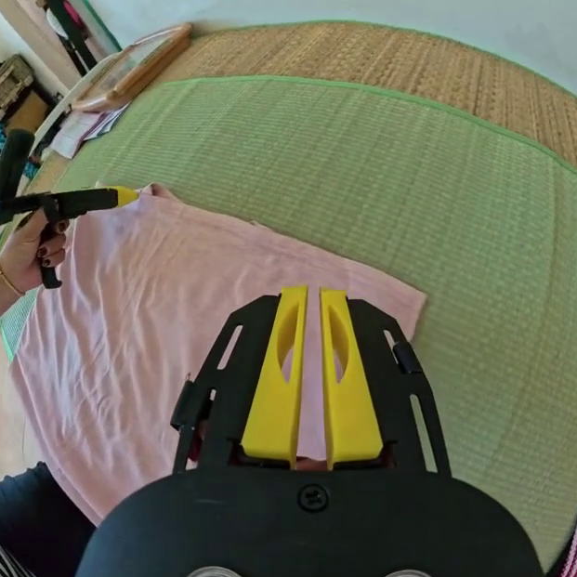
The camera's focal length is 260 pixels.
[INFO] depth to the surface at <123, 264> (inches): 12.5
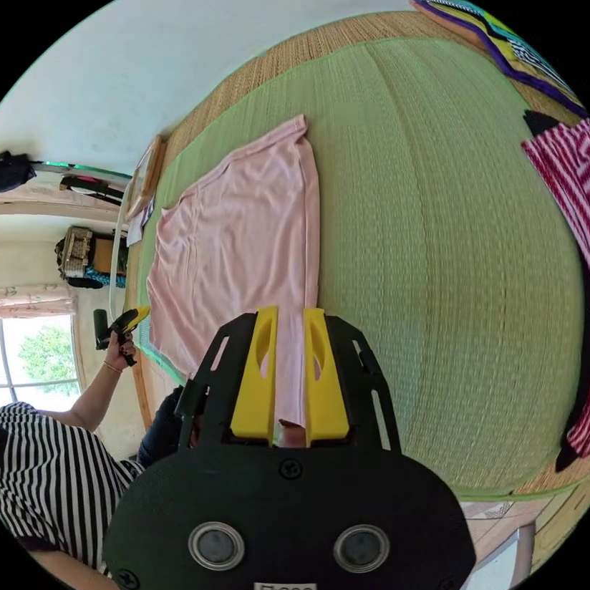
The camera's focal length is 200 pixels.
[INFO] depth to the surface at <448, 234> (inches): 6.0
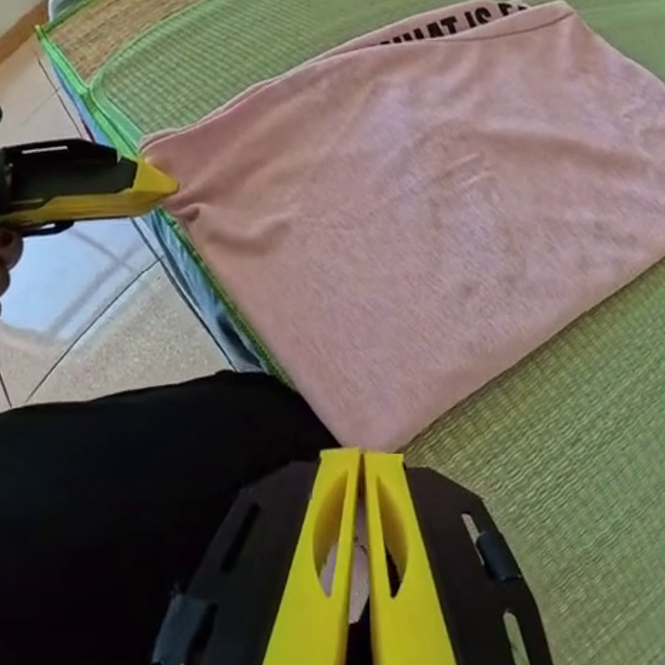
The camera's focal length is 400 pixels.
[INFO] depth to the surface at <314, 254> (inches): 10.5
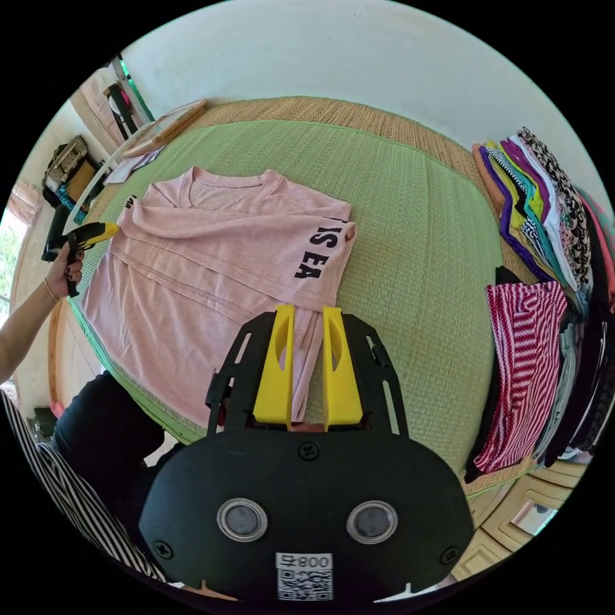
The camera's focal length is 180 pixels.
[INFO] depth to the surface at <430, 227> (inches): 9.6
